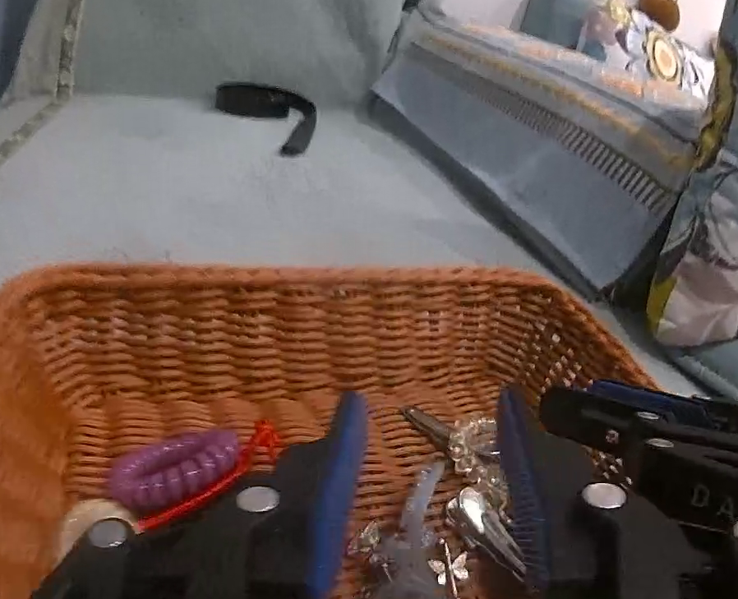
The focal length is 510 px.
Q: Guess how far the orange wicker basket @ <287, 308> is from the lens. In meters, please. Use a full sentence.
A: The orange wicker basket @ <287, 308> lies at roughly 0.235m from the camera.
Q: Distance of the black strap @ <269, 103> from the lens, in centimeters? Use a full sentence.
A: Looking through the camera, the black strap @ <269, 103> is about 80.6cm away.
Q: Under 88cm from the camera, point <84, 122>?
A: yes
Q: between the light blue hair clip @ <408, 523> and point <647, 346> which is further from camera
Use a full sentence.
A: Given the light blue hair clip @ <408, 523> and point <647, 346>, the farther one from the lens is point <647, 346>.
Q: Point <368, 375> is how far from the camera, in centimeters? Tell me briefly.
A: Point <368, 375> is at a depth of 25.5cm.
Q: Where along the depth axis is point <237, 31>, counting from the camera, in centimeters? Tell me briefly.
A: Point <237, 31> appears at a camera distance of 84.7cm.
